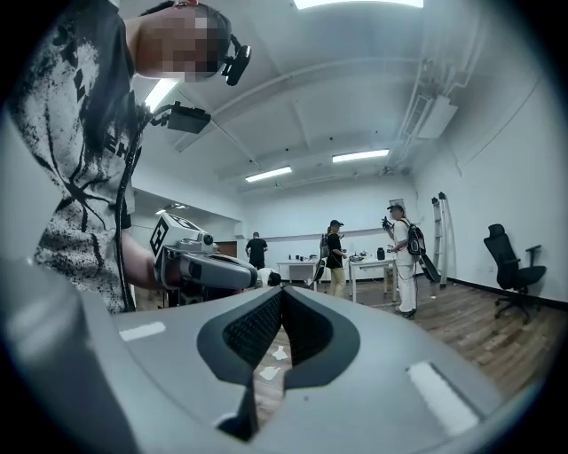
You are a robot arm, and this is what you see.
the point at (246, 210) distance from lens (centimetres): 471.0
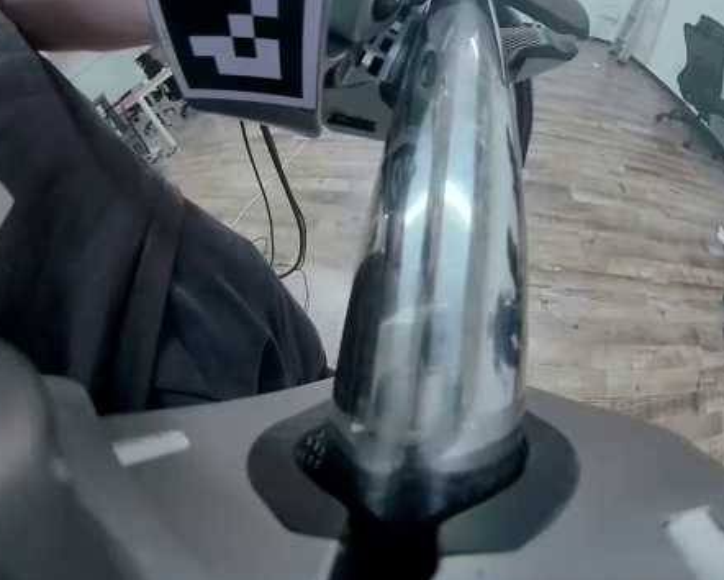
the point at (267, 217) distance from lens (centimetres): 131.9
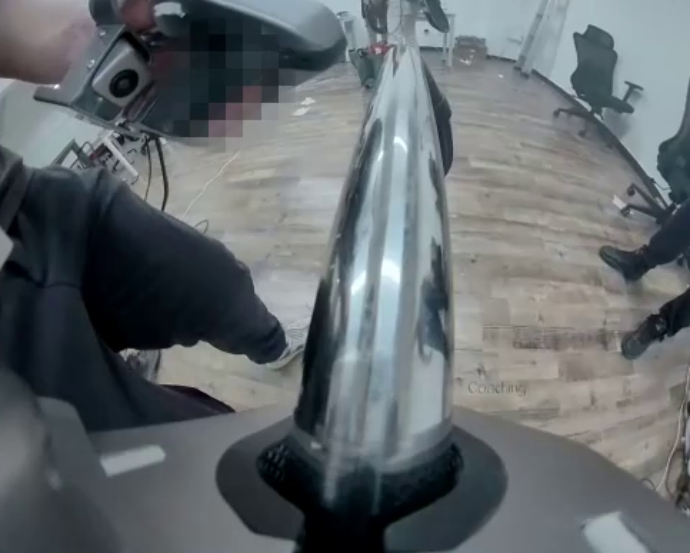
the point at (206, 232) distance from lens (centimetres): 115.2
